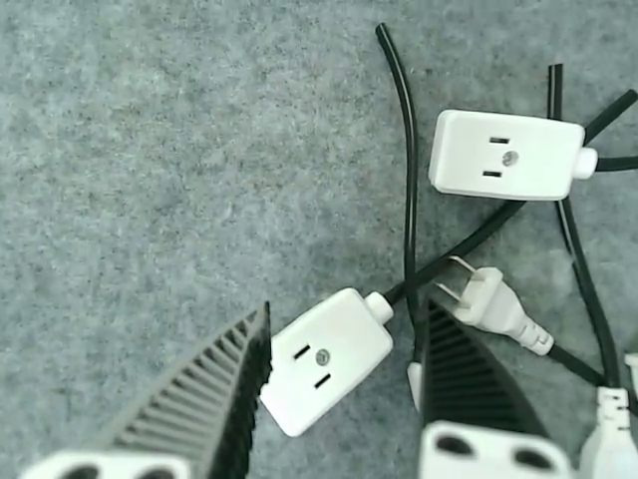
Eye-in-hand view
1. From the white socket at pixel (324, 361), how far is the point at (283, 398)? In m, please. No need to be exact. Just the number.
0.02
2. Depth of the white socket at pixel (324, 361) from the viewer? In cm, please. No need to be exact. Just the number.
15
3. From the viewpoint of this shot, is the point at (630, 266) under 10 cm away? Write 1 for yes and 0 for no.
0
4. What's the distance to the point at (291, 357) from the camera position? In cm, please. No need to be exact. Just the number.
15
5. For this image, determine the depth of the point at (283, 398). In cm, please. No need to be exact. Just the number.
15
